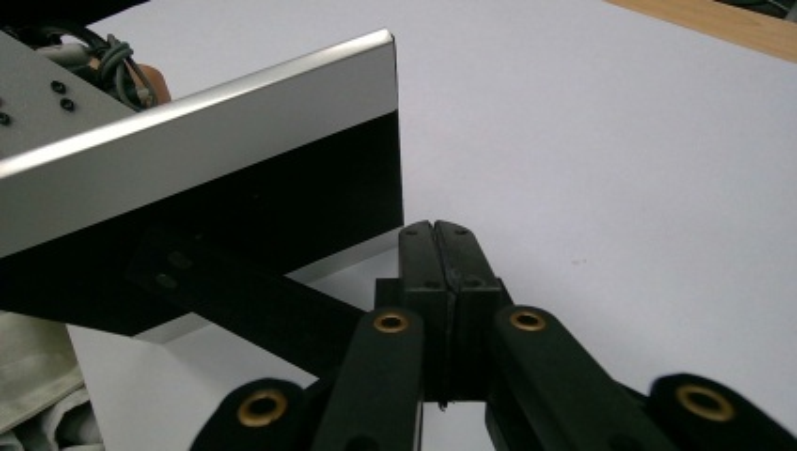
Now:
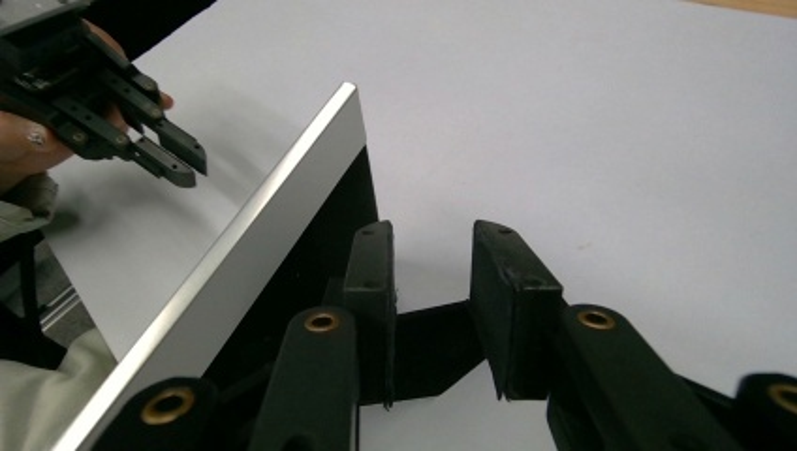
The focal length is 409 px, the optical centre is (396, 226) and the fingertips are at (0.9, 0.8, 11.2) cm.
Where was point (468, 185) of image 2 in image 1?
[467, 181]
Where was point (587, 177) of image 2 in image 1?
[592, 193]
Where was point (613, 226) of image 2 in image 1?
[613, 246]
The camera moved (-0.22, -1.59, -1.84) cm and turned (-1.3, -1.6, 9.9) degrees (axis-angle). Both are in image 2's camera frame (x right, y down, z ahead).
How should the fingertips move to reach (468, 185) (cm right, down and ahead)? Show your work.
Same point in image 1: (467, 181)
Lens distortion: small
Without the rotation = (467, 181) rotated by (1.3, 1.6, -9.9) degrees = (469, 159)
Shift in y = 159 - 185 = -26 px
Pixels from centre = 159 - 226 = -67 px
Depth = (focal length * move down - pixels from centre * move ahead) / shift = (409 * (-1.59) - (-67) * (-1.84)) / (-26) = (-650.31 - 123.28) / (-26) = -773.59 / (-26) = 29.8 cm
Right of the camera = (x - centre x) * depth / focal length = (468 - 396) * 29.8 / 409 = 5.2 cm
Down from the camera = (y - centre y) * depth / focal length = (185 - 226) * 29.8 / 409 = -3.0 cm
Offset = (right, down, depth) - fingertips = (5.2, -3.0, 29.8) - (0.9, 0.8, 11.2) = (4.3, -3.8, 18.6) cm
Between the fingers? no
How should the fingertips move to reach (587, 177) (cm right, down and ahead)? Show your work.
Same point in image 1: (592, 193)
Lens distortion: small
Without the rotation = (592, 193) rotated by (1.3, 1.6, -9.9) degrees = (597, 148)
Shift in y = 148 - 177 = -29 px
Pixels from centre = 148 - 226 = -78 px
Depth = (focal length * move down - pixels from centre * move ahead) / shift = (409 * (-1.59) - (-78) * (-1.84)) / (-29) = (-650.31 - 143.52) / (-29) = -793.83 / (-29) = 27.4 cm
Right of the camera = (x - centre x) * depth / focal length = (587 - 396) * 27.4 / 409 = 12.8 cm
Down from the camera = (y - centre y) * depth / focal length = (177 - 226) * 27.4 / 409 = -3.3 cm
Offset = (right, down, depth) - fingertips = (12.8, -3.3, 27.4) - (0.9, 0.8, 11.2) = (11.9, -4.1, 16.2) cm
Between the fingers? no
